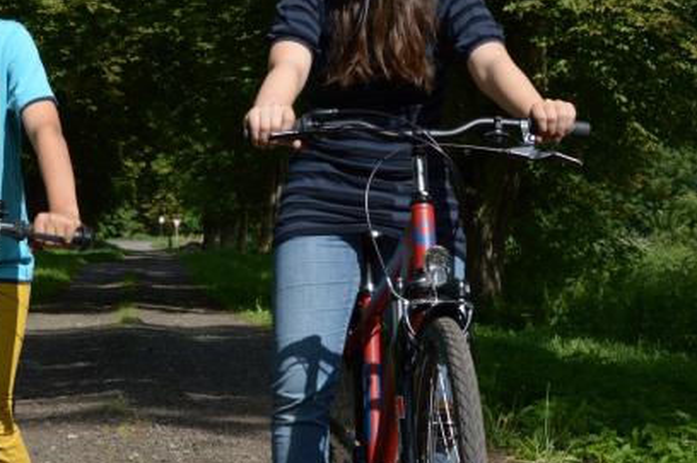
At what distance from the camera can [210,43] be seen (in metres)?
23.5

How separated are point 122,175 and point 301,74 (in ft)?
125

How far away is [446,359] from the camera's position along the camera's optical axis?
371 centimetres

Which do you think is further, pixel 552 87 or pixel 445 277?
pixel 552 87

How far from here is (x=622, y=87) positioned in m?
20.6

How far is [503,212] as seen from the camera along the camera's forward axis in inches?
880

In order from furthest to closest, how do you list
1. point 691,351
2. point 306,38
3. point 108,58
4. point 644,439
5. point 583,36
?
point 108,58, point 583,36, point 691,351, point 644,439, point 306,38

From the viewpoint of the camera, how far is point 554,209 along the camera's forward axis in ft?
83.9

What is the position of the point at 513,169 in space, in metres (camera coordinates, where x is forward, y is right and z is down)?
(21.88, 2.44, -0.91)

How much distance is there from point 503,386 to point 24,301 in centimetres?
644

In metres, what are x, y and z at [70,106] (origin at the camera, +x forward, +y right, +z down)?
(28.27, -5.45, -2.46)

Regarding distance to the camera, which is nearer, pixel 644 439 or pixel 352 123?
pixel 352 123

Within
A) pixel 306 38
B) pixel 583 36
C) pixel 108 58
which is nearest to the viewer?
pixel 306 38

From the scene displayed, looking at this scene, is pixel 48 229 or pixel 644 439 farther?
pixel 644 439

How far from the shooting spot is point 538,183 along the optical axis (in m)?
24.8

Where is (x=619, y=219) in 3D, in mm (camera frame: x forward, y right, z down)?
(27614, 5034, -218)

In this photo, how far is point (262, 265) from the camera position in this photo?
3569cm

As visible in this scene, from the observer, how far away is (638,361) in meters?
12.6

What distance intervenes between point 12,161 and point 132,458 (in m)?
3.62

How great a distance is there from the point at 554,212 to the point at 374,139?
2162cm

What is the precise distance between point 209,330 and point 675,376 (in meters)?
7.01

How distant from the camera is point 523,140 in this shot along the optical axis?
3.91 m

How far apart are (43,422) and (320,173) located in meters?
5.15
